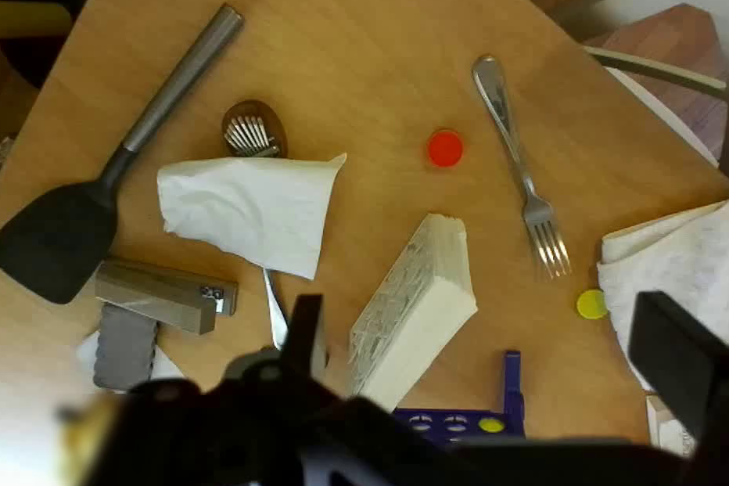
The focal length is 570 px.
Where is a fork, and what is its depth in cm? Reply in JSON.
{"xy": [522, 169], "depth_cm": 52.2}
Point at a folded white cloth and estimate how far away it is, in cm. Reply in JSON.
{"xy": [705, 270], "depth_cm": 52.4}
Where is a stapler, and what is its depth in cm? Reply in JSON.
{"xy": [166, 293], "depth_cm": 55.9}
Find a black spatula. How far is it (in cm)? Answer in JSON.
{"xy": [57, 239], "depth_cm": 56.0}
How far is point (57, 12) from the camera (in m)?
1.175
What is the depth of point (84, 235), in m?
0.565
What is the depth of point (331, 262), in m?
0.580
